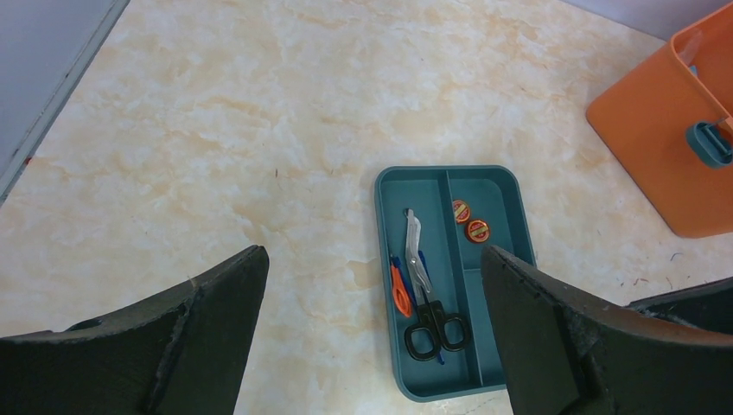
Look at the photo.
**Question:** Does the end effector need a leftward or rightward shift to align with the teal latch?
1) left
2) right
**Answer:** 2) right

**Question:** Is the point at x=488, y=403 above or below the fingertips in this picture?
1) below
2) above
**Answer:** 1) below

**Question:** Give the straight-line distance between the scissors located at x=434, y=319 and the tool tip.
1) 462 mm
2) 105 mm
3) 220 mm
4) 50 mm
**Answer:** 3) 220 mm

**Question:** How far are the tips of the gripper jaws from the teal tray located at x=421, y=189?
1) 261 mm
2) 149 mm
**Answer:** 1) 261 mm

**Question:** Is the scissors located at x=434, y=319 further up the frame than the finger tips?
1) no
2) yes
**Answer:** 1) no

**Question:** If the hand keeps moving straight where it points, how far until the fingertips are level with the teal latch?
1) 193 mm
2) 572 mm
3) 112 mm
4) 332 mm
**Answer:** 1) 193 mm

